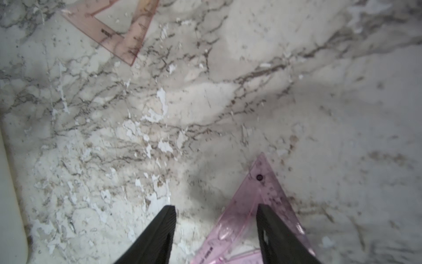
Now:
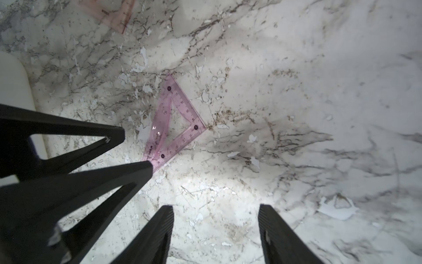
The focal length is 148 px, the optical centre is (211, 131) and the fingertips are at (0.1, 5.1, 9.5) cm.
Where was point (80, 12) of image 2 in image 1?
[70, 29]
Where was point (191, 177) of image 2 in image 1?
out of view
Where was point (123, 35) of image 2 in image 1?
[132, 69]
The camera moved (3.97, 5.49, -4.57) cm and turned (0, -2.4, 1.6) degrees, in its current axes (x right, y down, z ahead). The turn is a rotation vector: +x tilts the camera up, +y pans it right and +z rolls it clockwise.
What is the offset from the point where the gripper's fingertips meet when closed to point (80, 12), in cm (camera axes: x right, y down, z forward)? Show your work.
Match in image 1: (70, 29)
Lens distortion: small, but non-square pixels can throw off triangulation
Depth by eye ≈ 18.0 cm
Right of the camera ≈ -16.0 cm
Down from the camera ≈ -13.5 cm
From the fingertips = (right, down, depth) - fingertips = (-16.0, -13.5, 18.0) - (0.1, 5.1, 9.5) = (-16.1, -18.6, 8.5) cm
Is that point where the fingertips would close? no
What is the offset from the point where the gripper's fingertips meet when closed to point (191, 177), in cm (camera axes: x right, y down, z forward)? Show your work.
Match in image 1: out of view, so can't triangulate
Depth by eye ≈ 15.3 cm
Right of the camera ≈ -2.1 cm
Down from the camera ≈ 4.5 cm
From the fingertips = (right, down, depth) - fingertips = (-2.1, 4.5, 15.3) - (0.1, 5.1, 9.5) = (-2.2, -0.6, 5.8) cm
Is that point where the fingertips would close? no
